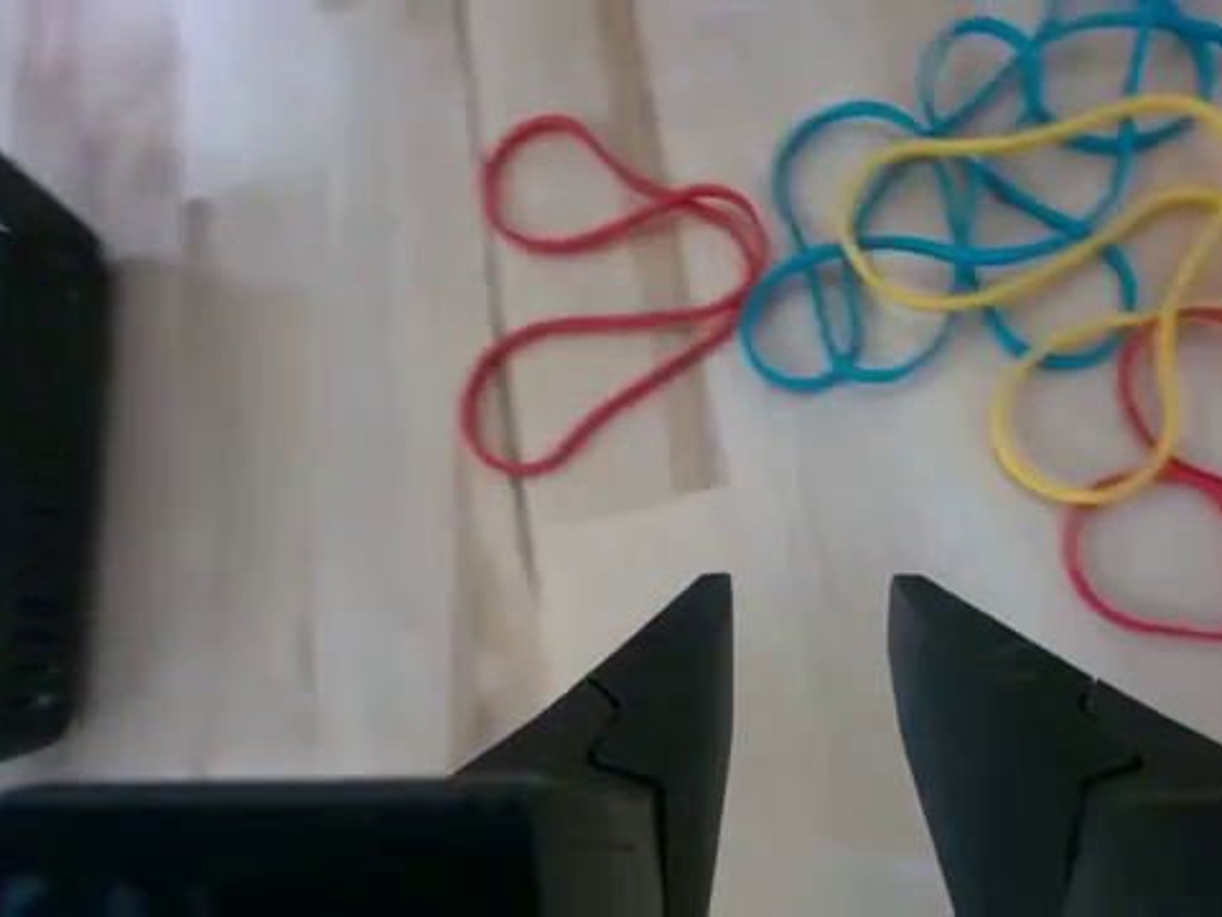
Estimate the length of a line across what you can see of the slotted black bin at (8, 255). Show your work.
Actual size: about 13.0 cm
Edge pixels: (12, 169), (12, 755)
Apparent size = 755 - 169 = 586 px
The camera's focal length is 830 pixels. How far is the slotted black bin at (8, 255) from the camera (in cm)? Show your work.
Depth = focal length * actual size / apparent size = 830 * 13.0 / 586 = 18.4 cm
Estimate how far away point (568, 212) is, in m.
0.188
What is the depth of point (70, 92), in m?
0.236
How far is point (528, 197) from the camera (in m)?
0.191
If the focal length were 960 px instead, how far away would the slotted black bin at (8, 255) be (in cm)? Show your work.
Depth = focal length * actual size / apparent size = 960 * 13.0 / 586 = 21.3 cm
